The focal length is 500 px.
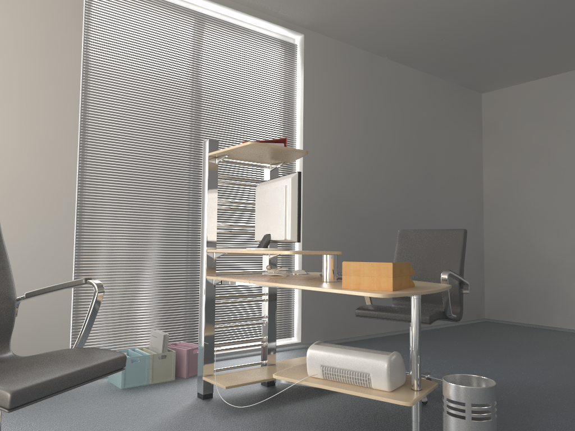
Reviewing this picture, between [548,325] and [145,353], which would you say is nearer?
[145,353]

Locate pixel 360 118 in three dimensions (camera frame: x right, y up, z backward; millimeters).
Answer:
(758, 1003, -5154)

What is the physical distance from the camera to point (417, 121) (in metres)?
5.74

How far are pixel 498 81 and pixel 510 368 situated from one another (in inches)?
148

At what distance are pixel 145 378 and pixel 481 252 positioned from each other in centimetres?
474

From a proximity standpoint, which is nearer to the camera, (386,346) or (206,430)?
(206,430)

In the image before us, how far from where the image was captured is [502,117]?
6396 mm

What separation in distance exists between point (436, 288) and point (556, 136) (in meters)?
4.57

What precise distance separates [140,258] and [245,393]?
129cm

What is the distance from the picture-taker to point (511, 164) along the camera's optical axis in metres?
6.27

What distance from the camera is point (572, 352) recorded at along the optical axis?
14.7 ft

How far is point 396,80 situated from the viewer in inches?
218

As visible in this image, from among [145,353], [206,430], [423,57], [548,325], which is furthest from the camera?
[548,325]

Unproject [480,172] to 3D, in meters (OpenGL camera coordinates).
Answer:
(2.53, 0.56, -6.53)

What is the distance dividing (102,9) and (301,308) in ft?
9.61

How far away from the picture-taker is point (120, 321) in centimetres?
359

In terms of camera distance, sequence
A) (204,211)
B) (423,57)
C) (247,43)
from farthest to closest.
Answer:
(423,57), (247,43), (204,211)

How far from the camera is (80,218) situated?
345 cm

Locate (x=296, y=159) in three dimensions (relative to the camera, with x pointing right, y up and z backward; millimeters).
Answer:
(58, 352, -3107)

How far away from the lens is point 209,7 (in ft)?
13.8

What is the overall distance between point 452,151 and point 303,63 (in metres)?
2.46

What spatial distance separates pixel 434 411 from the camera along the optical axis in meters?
2.79

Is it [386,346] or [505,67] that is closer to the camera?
[386,346]
